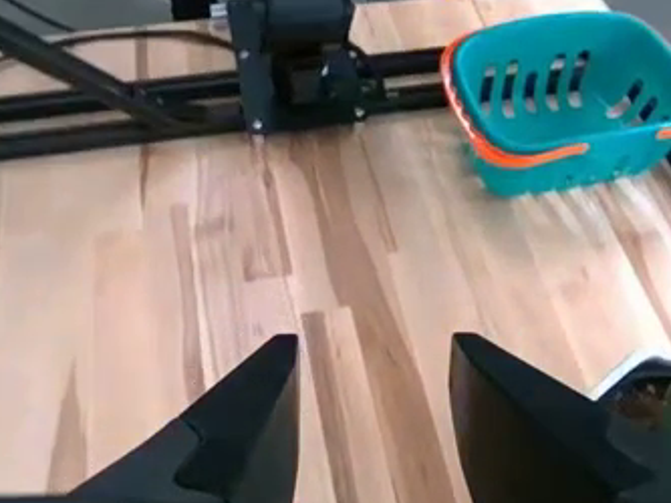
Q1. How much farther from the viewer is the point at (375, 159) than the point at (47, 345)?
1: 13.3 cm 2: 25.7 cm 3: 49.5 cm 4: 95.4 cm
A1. 1

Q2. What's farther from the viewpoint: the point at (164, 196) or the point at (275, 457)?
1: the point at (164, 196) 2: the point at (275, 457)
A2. 1

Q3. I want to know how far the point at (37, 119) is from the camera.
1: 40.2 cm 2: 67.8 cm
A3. 2

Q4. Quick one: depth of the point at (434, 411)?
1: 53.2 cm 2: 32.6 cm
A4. 1

